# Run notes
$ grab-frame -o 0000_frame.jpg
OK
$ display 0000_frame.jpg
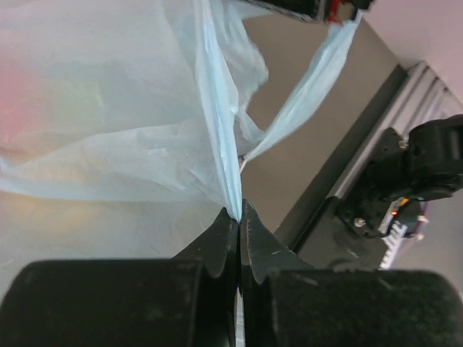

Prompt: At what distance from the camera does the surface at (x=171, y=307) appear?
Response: approx. 3.2 cm

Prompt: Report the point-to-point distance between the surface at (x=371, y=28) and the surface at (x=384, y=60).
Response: approx. 6.7 cm

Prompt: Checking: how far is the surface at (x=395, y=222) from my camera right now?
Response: approx. 46.0 cm

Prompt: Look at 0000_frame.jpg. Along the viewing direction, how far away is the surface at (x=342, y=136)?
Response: approx. 46.5 cm

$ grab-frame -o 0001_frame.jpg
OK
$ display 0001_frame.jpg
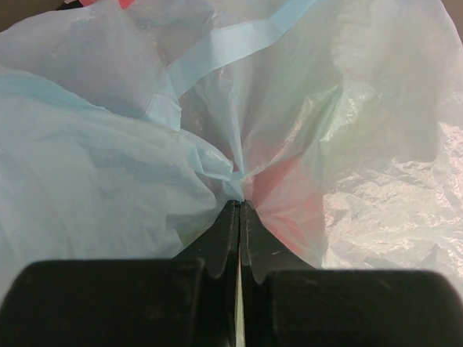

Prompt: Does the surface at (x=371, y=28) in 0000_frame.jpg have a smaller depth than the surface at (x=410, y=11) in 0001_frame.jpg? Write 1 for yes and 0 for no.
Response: 0

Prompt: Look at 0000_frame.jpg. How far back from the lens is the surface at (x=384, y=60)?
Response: approx. 55.1 cm

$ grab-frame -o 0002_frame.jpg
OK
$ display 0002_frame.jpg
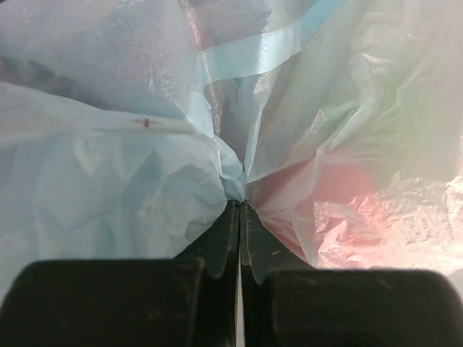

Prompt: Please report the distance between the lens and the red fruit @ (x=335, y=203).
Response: approx. 16.0 cm

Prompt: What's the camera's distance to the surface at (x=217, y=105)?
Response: approx. 14.8 cm

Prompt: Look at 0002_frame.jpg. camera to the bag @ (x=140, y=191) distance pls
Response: approx. 13.7 cm

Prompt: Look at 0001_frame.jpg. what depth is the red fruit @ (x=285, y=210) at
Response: approx. 14.8 cm

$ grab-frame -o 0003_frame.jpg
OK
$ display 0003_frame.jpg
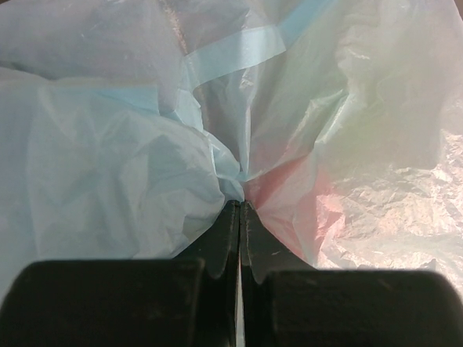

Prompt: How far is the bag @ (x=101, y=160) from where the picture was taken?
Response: approx. 13.4 cm

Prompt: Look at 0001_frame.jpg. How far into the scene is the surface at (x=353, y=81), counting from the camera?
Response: approx. 16.2 cm

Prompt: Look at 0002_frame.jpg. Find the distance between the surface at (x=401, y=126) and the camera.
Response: approx. 17.5 cm

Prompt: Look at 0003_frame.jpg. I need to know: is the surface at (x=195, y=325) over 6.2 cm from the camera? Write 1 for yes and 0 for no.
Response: 0

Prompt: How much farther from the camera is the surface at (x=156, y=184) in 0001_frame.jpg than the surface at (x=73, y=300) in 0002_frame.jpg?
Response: 10.5 cm

